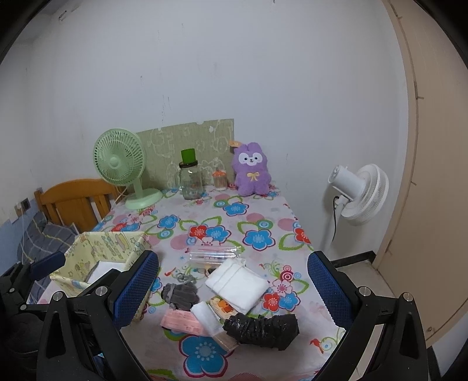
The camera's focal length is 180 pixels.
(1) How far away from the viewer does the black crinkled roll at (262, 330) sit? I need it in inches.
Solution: 7.9 inches
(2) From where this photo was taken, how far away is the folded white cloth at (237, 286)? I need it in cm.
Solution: 26.5 centimetres
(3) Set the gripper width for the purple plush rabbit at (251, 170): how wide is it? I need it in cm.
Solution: 12.7 centimetres
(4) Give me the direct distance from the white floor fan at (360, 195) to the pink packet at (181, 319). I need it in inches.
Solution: 29.6 inches
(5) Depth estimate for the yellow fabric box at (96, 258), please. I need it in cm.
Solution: 35.1 centimetres
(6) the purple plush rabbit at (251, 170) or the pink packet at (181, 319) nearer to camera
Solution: the pink packet
